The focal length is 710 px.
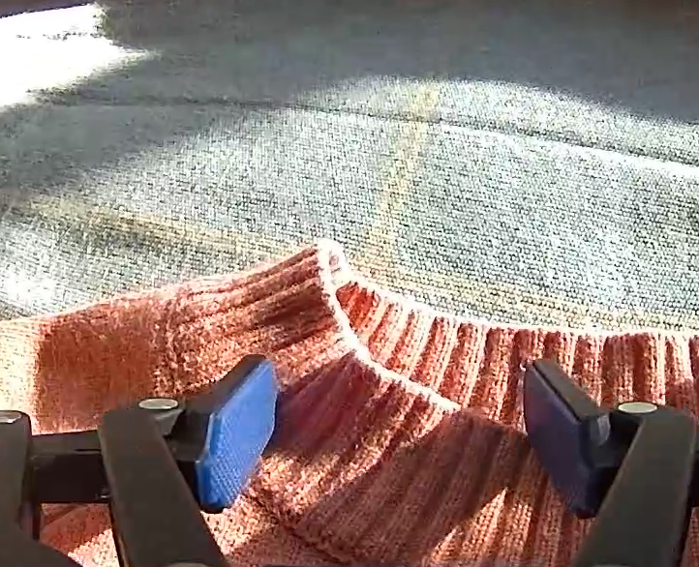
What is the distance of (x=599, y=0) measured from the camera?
25.4 centimetres

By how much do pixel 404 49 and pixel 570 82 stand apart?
2.45 inches

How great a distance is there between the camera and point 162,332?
182 millimetres

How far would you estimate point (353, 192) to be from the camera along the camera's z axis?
8.40 inches

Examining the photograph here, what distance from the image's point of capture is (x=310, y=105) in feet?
0.790

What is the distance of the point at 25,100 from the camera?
0.917ft

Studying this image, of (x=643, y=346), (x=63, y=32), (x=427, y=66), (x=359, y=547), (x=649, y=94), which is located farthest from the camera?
(x=63, y=32)

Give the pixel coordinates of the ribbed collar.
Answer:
[523,344]

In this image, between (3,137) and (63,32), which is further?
(63,32)

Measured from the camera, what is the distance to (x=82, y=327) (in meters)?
0.193

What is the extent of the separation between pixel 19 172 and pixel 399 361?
0.554 ft

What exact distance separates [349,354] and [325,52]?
0.455 ft

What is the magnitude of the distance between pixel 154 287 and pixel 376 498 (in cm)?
9.9

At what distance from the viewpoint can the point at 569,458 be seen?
100 mm

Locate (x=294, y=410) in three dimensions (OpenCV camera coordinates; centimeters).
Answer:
(-1.2, 2.9, 16.0)

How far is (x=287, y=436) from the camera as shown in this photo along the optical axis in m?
0.158

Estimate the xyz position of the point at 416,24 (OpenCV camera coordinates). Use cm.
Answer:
(2.5, -9.8, 26.0)

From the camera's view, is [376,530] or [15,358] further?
[15,358]
